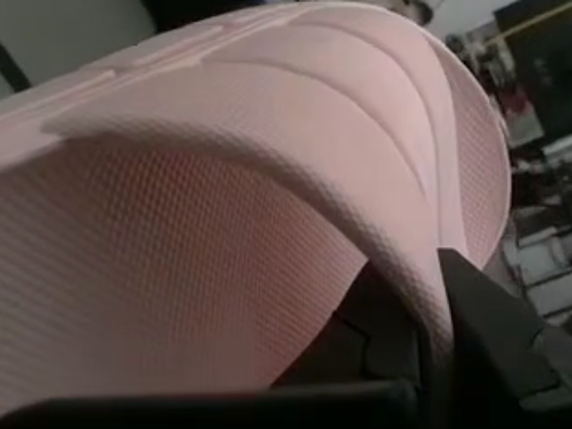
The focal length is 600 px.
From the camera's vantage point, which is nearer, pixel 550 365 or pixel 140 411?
pixel 140 411

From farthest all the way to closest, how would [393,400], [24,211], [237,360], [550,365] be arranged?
[237,360], [24,211], [550,365], [393,400]

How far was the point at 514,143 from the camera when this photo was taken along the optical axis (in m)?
2.369

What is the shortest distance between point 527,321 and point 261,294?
80 mm

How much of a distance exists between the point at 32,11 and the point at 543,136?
1878 mm

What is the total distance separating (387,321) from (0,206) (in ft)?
0.244

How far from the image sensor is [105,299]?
5.04 inches

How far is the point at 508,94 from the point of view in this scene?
2288 millimetres

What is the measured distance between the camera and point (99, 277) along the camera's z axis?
126 millimetres

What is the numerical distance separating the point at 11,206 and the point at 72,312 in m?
0.024

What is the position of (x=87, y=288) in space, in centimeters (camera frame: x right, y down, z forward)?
(-3.8, 1.4, 12.5)

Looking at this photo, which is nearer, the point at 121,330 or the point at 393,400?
the point at 393,400

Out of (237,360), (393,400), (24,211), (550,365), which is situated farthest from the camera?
(237,360)

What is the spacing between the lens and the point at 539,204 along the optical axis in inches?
194.88

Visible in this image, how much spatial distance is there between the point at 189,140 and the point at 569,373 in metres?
0.055

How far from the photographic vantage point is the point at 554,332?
0.069 m

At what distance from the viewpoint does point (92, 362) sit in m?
0.128

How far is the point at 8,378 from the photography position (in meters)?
0.119

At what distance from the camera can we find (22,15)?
5.602ft

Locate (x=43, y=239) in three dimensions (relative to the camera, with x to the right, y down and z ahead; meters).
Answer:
(-0.044, 0.004, 0.118)

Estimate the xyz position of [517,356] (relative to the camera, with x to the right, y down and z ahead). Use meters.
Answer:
(0.026, 0.016, 0.064)

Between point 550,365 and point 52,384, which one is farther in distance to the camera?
point 52,384

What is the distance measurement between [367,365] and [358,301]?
18 millimetres
